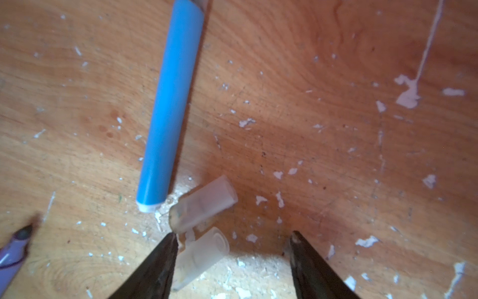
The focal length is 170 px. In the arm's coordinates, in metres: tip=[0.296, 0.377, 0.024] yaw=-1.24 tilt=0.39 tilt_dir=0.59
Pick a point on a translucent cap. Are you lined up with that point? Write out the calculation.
Translucent cap: at (200, 204)
Where the gripper would land: (232, 233)
Gap right in the picture ≈ -0.016 m
Gap up in the picture ≈ 0.020 m
Picture right, in the arm's axes = (cos(yaw), sin(yaw)) = (cos(-1.24), sin(-1.24)) = (0.325, -0.946)
Picture up, in the arm's axes = (-sin(yaw), cos(yaw)) = (0.946, 0.325)
Move = gap right × picture right + gap up × picture up = -0.016 × (0.325, -0.946) + 0.020 × (0.946, 0.325) = (0.014, 0.022) m
Goal = tip + move = (0.296, 0.377) + (0.014, 0.022) = (0.310, 0.399) m
Distance to move = √(0.014² + 0.022²) = 0.026 m
Lined up (within 0.02 m)? 0.026 ≥ 0.02, so no
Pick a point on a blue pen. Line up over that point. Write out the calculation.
Blue pen: at (183, 39)
Where the gripper would land: (232, 233)
Gap right in the picture ≈ -0.023 m
Gap up in the picture ≈ 0.098 m
Picture right, in the arm's axes = (cos(yaw), sin(yaw)) = (cos(-1.24), sin(-1.24)) = (0.325, -0.946)
Picture up, in the arm's axes = (-sin(yaw), cos(yaw)) = (0.946, 0.325)
Move = gap right × picture right + gap up × picture up = -0.023 × (0.325, -0.946) + 0.098 × (0.946, 0.325) = (0.085, 0.054) m
Goal = tip + move = (0.296, 0.377) + (0.085, 0.054) = (0.381, 0.431) m
Distance to move = √(0.085² + 0.054²) = 0.101 m
Lined up before the move (within 0.02 m)? 0.101 ≥ 0.02, so no
